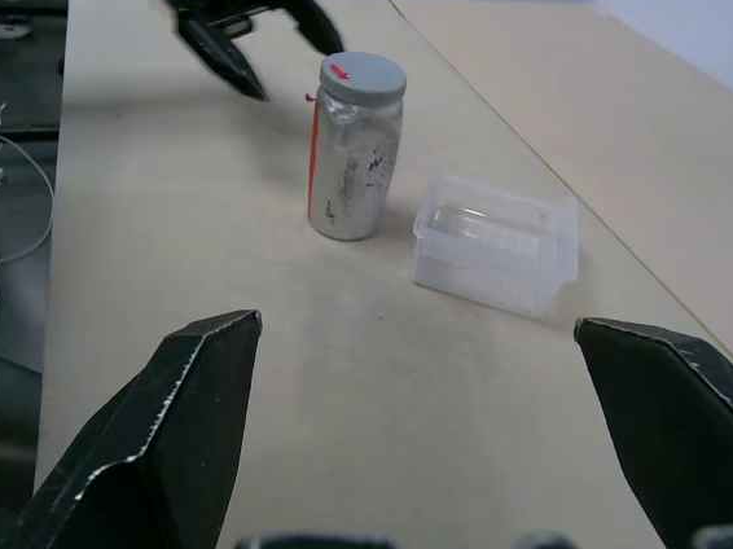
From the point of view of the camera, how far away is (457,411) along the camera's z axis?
9.82 inches

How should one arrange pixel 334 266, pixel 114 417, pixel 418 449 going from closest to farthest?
1. pixel 114 417
2. pixel 418 449
3. pixel 334 266

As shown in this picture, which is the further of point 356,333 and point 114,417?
point 356,333

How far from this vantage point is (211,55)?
0.335 m

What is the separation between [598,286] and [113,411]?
321 mm

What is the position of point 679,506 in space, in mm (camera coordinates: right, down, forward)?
(45, 33, 71)

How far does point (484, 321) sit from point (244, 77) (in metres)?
0.220

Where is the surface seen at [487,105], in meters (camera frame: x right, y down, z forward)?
(0.120, -0.167, 0.504)

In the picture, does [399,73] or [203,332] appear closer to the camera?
[203,332]

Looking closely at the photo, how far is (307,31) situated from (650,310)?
0.303 metres

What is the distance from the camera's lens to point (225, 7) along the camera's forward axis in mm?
348

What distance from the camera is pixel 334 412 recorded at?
24.1 centimetres

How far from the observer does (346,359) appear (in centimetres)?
26.5

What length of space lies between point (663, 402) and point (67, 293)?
0.934 ft

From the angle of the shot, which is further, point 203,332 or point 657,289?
point 657,289

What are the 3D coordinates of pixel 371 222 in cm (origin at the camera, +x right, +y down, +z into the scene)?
(0.3, -3.4, 33.2)

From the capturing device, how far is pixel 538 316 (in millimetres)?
302

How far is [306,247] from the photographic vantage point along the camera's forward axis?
32.4 centimetres

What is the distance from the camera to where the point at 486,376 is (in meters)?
0.268

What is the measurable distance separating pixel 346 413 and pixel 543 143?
0.334m

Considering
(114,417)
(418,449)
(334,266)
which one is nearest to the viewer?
(114,417)

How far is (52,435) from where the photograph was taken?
0.711 ft

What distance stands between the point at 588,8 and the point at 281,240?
76.7cm
